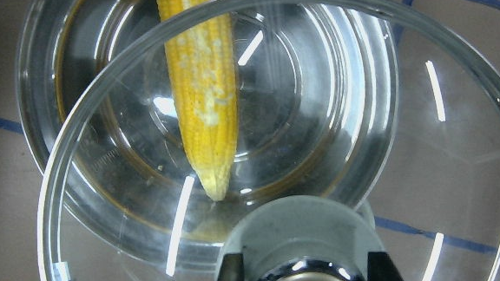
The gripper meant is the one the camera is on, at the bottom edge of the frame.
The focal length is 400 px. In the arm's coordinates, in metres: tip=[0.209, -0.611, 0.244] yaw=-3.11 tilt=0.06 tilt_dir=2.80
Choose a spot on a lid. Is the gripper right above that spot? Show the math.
Lid: pixel (428, 144)
Spot straight below the gripper: (305, 275)
Error right in the image ≈ 0.156 m
Error up in the image ≈ 0.009 m
Image right, in the arm's axes = (cos(yaw), sin(yaw)) = (cos(-3.11), sin(-3.11)) = (-1.000, -0.032)
Image up, in the arm's axes = (-sin(yaw), cos(yaw)) = (0.032, -1.000)
Move = error right · image right + error up · image up = 0.156 · (-1.000, -0.032) + 0.009 · (0.032, -1.000) = (-0.156, -0.014) m
Target = tip + move = (0.209, -0.611) + (-0.156, -0.014) = (0.053, -0.625) m
Length of the move = √((-0.156)² + (-0.014)²) = 0.157 m
Lined up (within 0.02 m)? 0.157 ≥ 0.02, so no
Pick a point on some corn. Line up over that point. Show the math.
Corn: pixel (200, 66)
Spot straight below the gripper: (305, 275)
Error right in the image ≈ -0.055 m
Error up in the image ≈ 0.089 m
Image right, in the arm's axes = (cos(yaw), sin(yaw)) = (cos(-3.11), sin(-3.11)) = (-1.000, -0.032)
Image up, in the arm's axes = (-sin(yaw), cos(yaw)) = (0.032, -1.000)
Move = error right · image right + error up · image up = -0.055 · (-1.000, -0.032) + 0.089 · (0.032, -1.000) = (0.058, -0.087) m
Target = tip + move = (0.209, -0.611) + (0.058, -0.087) = (0.267, -0.698) m
Length of the move = √(0.058² + (-0.087)²) = 0.105 m
Lined up before the move (within 0.02 m)? 0.105 ≥ 0.02, so no
